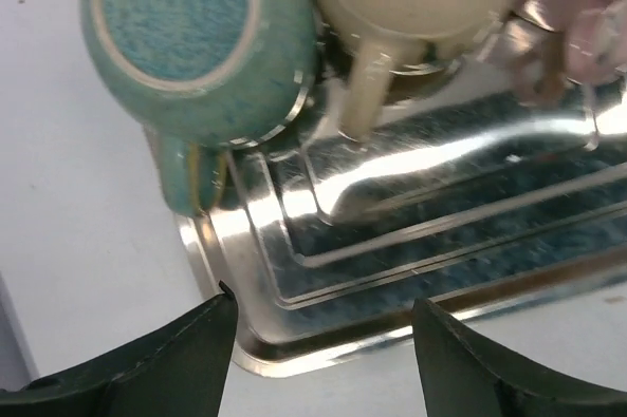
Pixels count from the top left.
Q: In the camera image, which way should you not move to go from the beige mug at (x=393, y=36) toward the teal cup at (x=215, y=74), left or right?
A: Right.
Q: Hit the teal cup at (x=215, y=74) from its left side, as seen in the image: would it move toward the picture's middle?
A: Yes.
